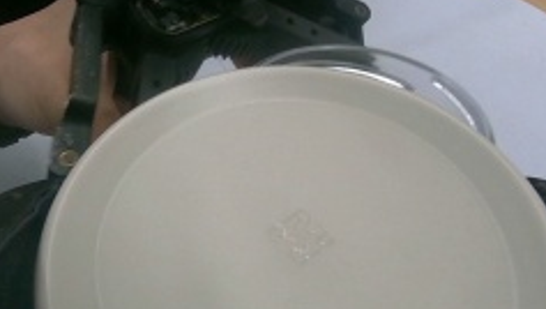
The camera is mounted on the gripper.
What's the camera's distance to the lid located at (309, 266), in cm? 7.3 cm.
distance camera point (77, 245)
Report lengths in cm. 7.2 cm.
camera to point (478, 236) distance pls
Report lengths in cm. 7.8 cm.
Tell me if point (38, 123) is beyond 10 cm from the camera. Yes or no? Yes.
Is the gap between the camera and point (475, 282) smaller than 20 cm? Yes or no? Yes.
